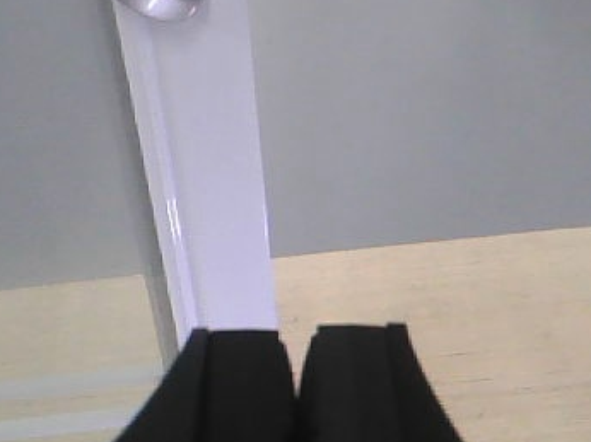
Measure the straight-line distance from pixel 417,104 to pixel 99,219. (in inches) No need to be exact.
Roughly 51 inches in a straight line.
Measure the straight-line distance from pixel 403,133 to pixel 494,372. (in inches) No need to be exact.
Roughly 26 inches in a straight line.
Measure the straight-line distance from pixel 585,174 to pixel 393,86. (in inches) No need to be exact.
Roughly 19 inches in a straight line.
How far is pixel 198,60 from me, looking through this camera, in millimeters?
Roughly 509 millimeters.
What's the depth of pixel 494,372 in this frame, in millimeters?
It's about 1210 millimeters away.
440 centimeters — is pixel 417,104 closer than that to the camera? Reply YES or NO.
YES
